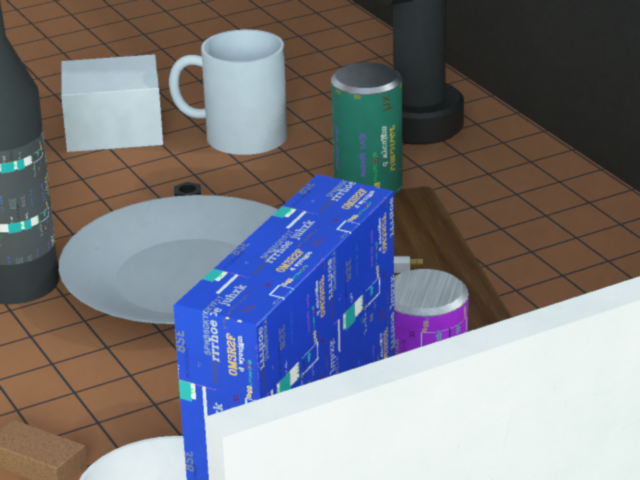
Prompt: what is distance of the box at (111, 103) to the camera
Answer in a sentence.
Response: The depth is 6.3 feet.

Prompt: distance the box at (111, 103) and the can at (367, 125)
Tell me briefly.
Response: Roughly 1.0 feet in a straight line.

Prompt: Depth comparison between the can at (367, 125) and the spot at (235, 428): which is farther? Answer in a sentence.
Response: The can at (367, 125) is farther.

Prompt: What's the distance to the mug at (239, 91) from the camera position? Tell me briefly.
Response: 6.2 feet, roughly.

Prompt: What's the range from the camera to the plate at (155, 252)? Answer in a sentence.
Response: It's roughly 5.7 feet from the lens.

